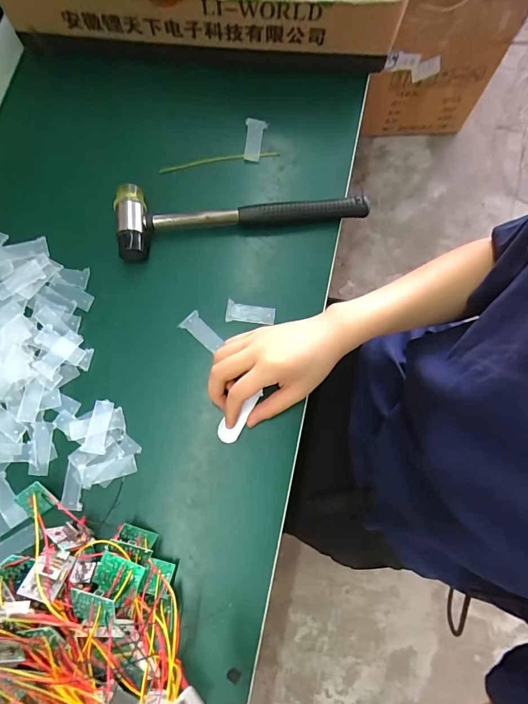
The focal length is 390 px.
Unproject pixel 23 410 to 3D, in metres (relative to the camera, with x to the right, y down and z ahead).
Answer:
(-0.222, 0.056, 0.345)

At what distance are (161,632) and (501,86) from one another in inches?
63.33

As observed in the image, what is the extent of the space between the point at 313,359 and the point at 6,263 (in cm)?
32.0

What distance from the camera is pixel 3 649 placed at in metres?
0.252

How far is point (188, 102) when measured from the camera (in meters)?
0.482

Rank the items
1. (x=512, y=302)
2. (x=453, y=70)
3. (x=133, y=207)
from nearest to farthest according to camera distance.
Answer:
(x=512, y=302)
(x=133, y=207)
(x=453, y=70)

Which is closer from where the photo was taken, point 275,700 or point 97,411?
point 97,411

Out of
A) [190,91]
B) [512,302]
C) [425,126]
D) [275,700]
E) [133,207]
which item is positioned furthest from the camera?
[425,126]

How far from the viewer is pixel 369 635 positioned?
37.35 inches

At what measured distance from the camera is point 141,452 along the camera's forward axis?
0.346m

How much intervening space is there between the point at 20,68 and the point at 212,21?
0.776 ft

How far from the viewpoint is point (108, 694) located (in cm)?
26.0

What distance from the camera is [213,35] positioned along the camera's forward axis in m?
0.428

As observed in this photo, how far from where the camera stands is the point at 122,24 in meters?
0.423

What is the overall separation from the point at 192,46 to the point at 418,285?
35.2cm

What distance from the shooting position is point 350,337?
0.354m

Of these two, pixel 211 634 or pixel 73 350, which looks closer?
pixel 211 634

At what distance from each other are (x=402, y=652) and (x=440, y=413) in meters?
0.974

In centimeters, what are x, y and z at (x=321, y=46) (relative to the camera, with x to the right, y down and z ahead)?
(5.8, -31.6, 43.5)

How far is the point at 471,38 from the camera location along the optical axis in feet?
3.644

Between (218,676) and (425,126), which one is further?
(425,126)

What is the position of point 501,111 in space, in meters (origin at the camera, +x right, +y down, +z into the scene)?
(0.743, -0.747, 1.316)

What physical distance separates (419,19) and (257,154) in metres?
0.870
